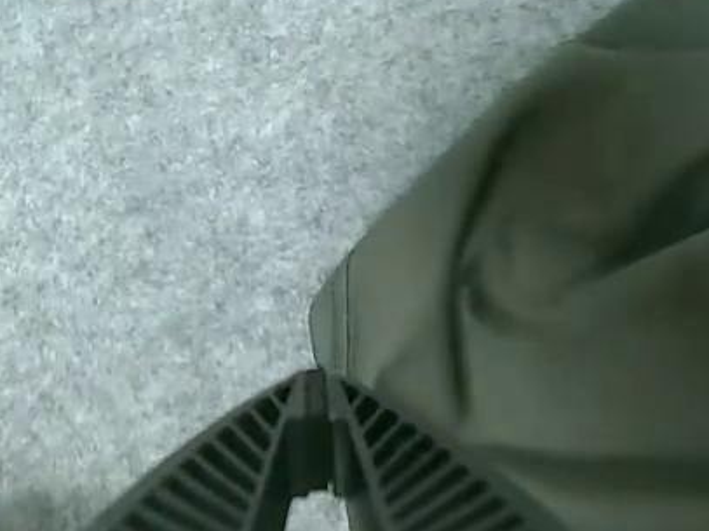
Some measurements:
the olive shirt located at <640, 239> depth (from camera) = 21.7 cm.
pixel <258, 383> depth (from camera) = 24.0 cm.
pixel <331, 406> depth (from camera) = 12.2 cm.
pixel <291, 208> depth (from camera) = 24.4 cm.
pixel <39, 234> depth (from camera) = 26.2 cm.
